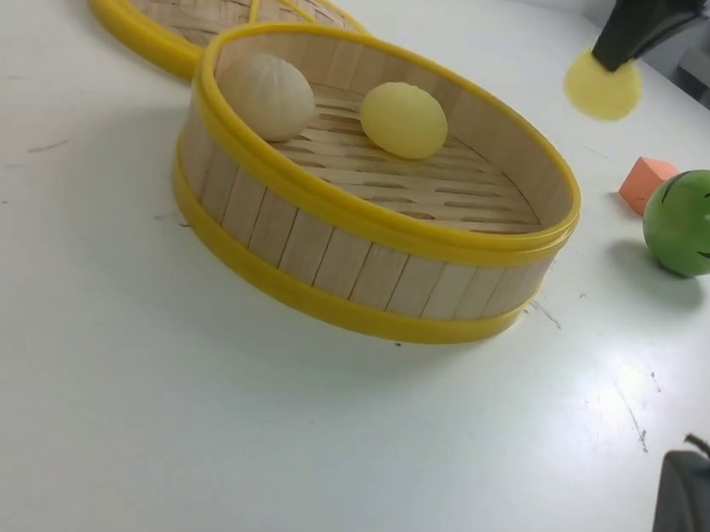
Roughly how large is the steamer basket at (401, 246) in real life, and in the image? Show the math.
Actual span ≈ 19.9 cm
Opposite edges: (189, 115), (552, 260)
Apparent span = √((552 − 189)² + (260 − 115)²) = 391 px
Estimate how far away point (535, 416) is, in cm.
39.0
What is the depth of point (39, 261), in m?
0.331
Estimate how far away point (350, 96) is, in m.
0.505
